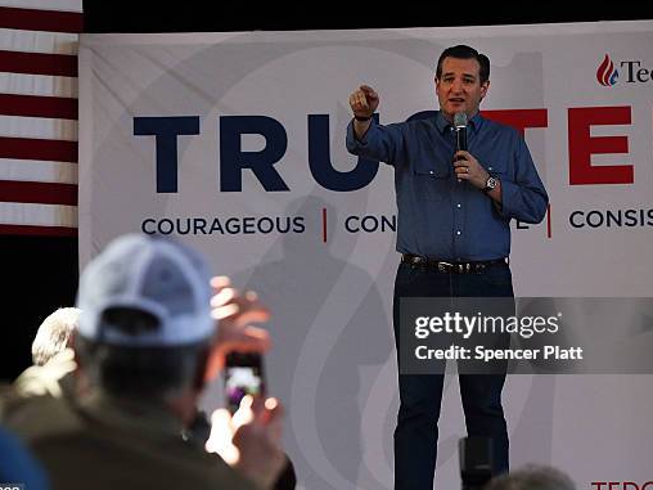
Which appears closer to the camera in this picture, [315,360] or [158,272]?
[158,272]

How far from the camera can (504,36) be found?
1192cm

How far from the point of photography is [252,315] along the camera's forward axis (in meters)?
3.48

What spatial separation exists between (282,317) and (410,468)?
85 centimetres

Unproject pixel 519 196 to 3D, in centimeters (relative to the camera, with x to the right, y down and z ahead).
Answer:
(79, -20, 1154)

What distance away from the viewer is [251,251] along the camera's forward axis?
1185 cm

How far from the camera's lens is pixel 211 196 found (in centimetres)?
1195

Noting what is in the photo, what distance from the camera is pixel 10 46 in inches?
492

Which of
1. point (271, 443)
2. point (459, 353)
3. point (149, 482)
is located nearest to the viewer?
point (149, 482)

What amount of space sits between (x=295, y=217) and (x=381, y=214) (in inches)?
14.3

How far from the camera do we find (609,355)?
11569 mm

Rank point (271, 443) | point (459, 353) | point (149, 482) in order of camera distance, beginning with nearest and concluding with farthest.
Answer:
point (149, 482), point (271, 443), point (459, 353)

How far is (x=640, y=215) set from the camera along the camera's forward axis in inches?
463

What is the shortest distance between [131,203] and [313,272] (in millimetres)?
854

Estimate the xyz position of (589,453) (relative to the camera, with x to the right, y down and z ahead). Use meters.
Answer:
(1.07, 0.85, 11.47)

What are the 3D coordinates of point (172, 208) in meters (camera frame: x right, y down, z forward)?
(-0.65, -0.15, 11.95)

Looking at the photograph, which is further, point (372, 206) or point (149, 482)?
point (372, 206)

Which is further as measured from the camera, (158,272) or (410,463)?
(410,463)

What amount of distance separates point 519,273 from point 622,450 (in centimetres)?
85

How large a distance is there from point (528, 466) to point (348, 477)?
6.17 m

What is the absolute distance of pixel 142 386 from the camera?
3029 millimetres

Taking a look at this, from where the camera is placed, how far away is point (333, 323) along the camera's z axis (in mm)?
11679

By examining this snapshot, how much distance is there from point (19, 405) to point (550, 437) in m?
8.40
